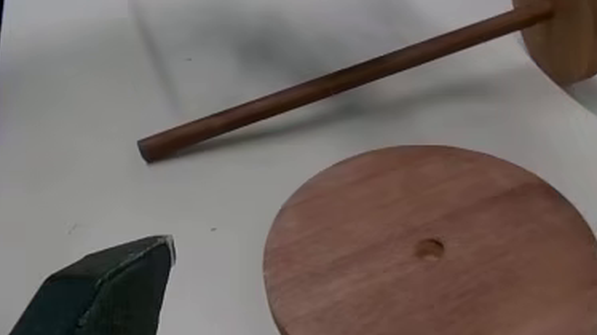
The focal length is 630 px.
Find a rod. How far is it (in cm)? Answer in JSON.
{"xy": [163, 144], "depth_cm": 32.9}
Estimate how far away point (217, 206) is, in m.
0.307
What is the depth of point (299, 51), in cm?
40.8
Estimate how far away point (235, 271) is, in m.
0.277
